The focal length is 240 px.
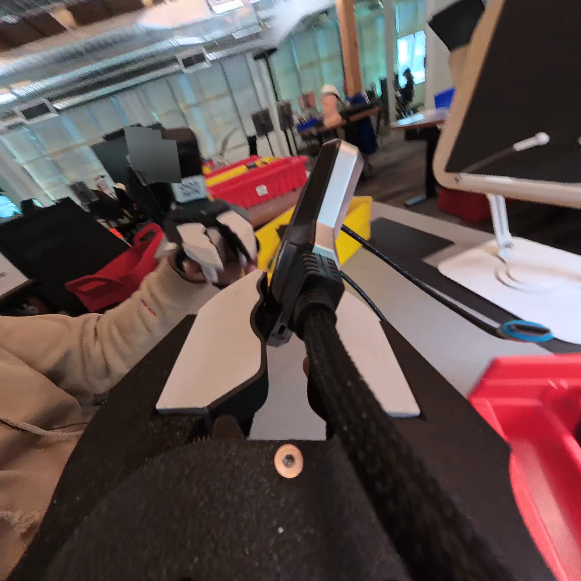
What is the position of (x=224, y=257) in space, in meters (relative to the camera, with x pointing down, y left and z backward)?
(-0.043, 0.084, -0.312)

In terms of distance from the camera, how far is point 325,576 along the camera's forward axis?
0.037 metres

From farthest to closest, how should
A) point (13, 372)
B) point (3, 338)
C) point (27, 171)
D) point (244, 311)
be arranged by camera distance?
point (27, 171) > point (3, 338) > point (13, 372) > point (244, 311)

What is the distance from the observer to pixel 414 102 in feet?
16.106

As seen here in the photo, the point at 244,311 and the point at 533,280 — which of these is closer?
the point at 244,311

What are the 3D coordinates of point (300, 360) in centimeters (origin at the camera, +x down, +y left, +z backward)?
(11.1, -1.6, -38.5)

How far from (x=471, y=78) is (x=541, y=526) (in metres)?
0.501

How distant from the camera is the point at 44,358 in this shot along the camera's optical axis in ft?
1.189

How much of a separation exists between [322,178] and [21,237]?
1.307m

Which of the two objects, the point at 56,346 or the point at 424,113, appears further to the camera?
the point at 424,113

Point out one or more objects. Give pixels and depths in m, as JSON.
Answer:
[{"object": "switch", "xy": [326, 201], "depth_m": 0.100}]

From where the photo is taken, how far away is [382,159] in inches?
164.25

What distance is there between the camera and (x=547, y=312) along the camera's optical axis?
322 millimetres

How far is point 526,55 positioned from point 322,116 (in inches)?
153.11

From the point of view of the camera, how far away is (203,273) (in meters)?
0.280

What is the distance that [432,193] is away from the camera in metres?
2.371

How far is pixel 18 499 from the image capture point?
0.257m

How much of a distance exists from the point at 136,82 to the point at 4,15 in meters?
3.145
